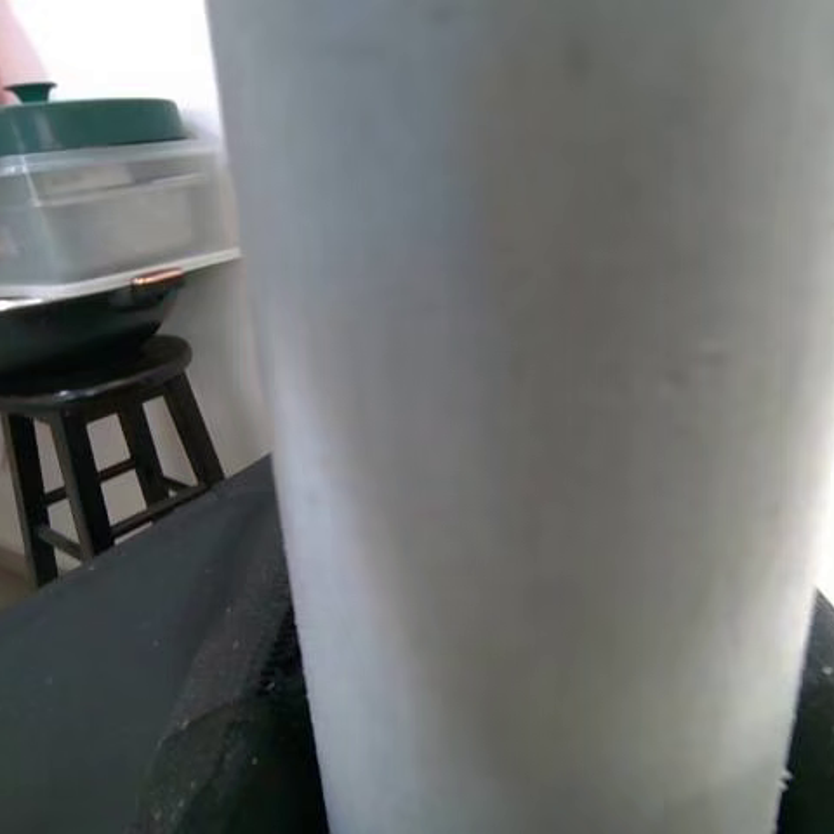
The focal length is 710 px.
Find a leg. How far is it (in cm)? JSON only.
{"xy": [18, 426], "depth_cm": 97.6}
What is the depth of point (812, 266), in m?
0.046
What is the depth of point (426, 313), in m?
0.047
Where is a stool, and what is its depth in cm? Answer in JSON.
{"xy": [65, 398], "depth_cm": 87.8}
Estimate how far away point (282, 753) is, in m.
0.061
